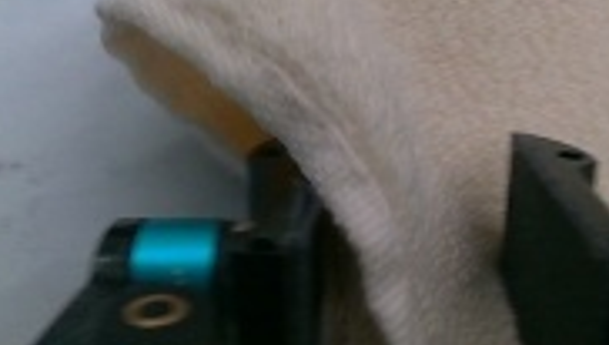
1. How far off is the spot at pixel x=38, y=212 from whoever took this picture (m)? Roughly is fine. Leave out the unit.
0.11
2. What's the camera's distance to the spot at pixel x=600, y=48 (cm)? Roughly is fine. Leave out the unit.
11
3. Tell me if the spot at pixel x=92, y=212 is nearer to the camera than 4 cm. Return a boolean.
false
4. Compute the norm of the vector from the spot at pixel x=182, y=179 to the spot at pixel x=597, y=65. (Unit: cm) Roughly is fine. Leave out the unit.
7
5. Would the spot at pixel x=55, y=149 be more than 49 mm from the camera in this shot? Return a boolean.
true
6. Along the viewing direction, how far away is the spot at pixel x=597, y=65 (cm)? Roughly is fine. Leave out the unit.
11
